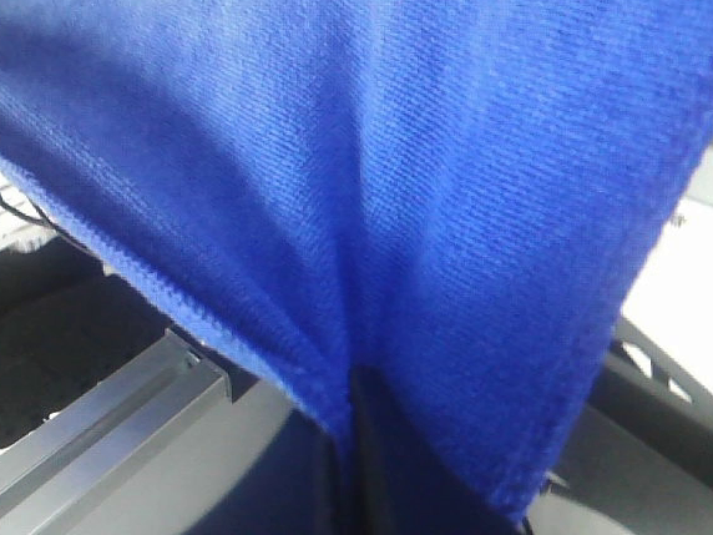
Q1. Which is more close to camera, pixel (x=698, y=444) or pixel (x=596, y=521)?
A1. Pixel (x=698, y=444), I think.

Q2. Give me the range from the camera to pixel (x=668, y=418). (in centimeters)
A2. Roughly 27.3 cm from the viewpoint.

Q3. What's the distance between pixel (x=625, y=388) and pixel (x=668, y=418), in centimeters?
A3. roughly 2.0 cm

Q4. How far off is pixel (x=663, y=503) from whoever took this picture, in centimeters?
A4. It's about 27.7 cm away.

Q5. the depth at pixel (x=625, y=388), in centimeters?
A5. 28.3 cm from the camera.

